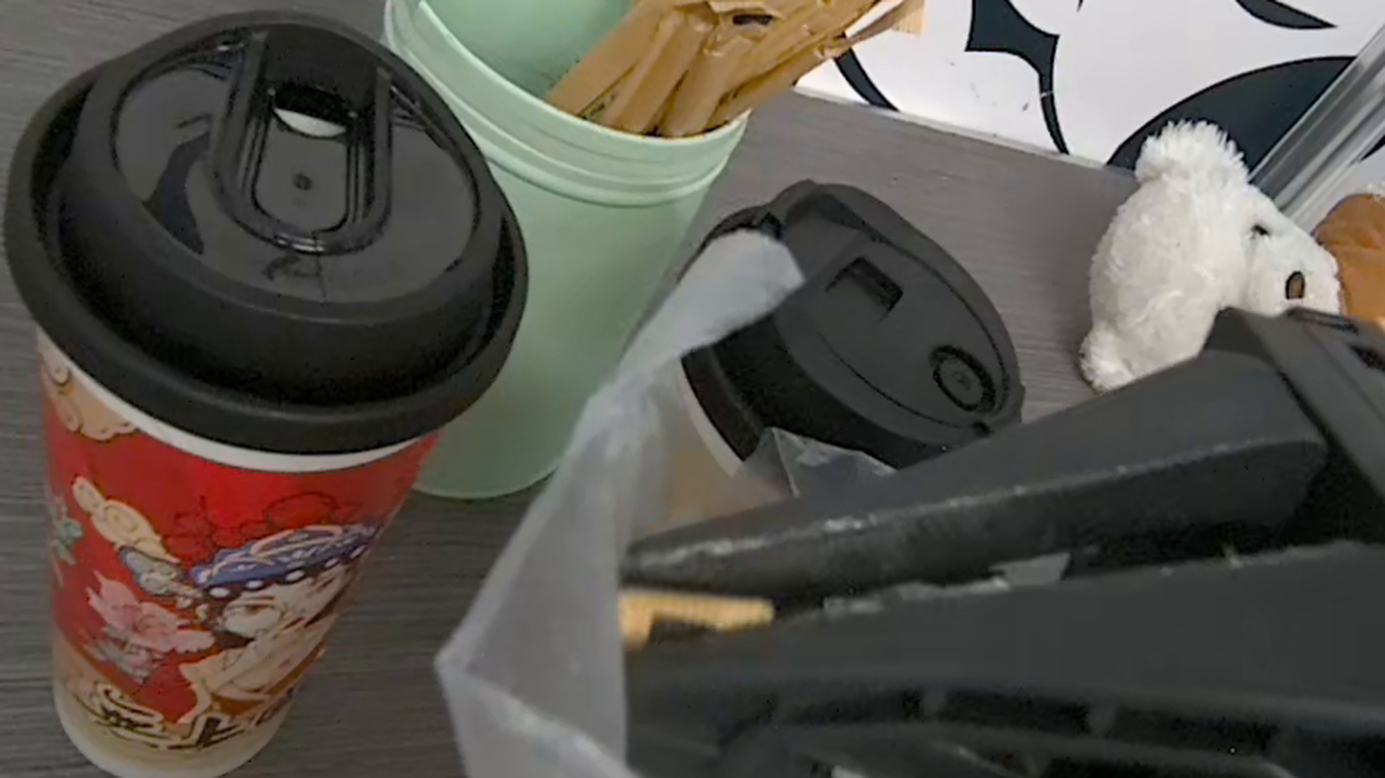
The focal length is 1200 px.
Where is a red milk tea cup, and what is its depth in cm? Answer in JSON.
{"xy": [262, 234], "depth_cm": 19.9}
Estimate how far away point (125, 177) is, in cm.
19.3
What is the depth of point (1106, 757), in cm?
10.7
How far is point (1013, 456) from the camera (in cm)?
13.1
